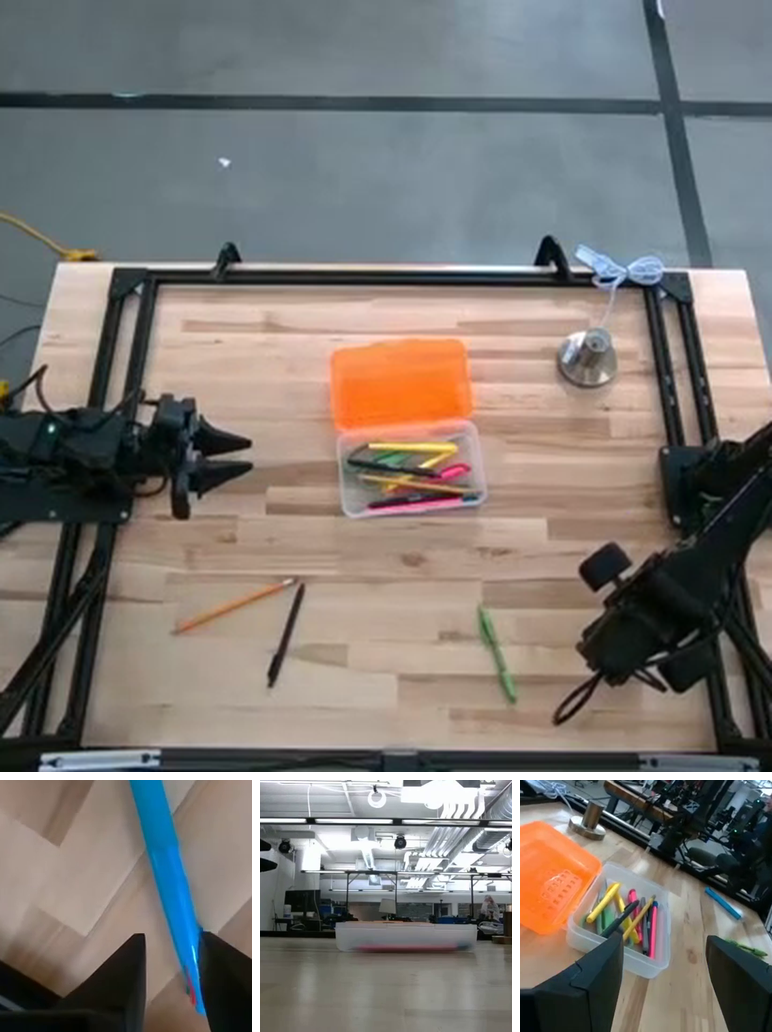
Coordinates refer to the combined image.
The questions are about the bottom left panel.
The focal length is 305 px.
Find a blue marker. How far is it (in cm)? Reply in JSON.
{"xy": [162, 864], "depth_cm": 13.1}
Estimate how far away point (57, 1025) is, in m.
0.03
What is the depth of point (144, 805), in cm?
12.2
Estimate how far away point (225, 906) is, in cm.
14.6
